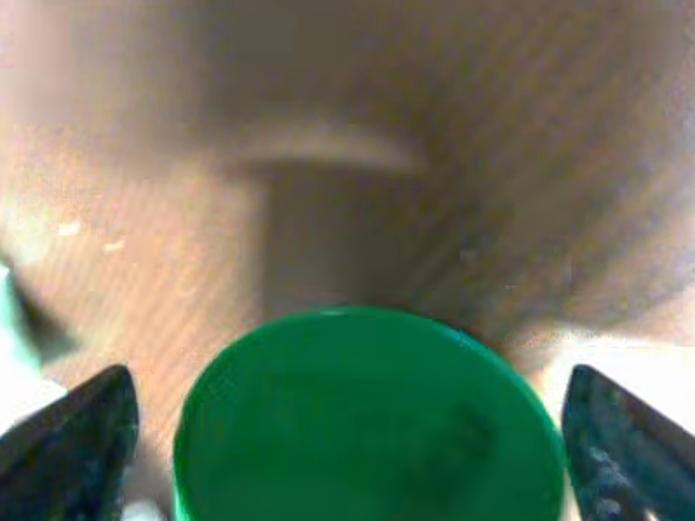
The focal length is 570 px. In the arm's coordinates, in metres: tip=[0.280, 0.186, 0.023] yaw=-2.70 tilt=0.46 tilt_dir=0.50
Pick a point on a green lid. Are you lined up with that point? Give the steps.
Green lid: pixel (366, 424)
Where the gripper would land: (354, 400)
Offset right in the picture: about 0.003 m
Offset up in the picture: about -0.004 m
Picture right, in the arm's axes = (cos(yaw), sin(yaw)) = (cos(-2.70), sin(-2.70)) = (-0.904, -0.427)
Picture up, in the arm's axes = (-sin(yaw), cos(yaw)) = (0.427, -0.904)
Move = offset right * picture right + offset up * picture up = 0.003 * (-0.904, -0.427) + (-0.004) * (0.427, -0.904) = (-0.004, 0.002) m
New position = tip + move = (0.280, 0.186) + (-0.004, 0.002) = (0.276, 0.188) m
Distance to move = sqrt((-0.004)^2 + 0.002^2) = 0.004 m
Lined up (within 0.02 m)? 0.004 < 0.02, so yes
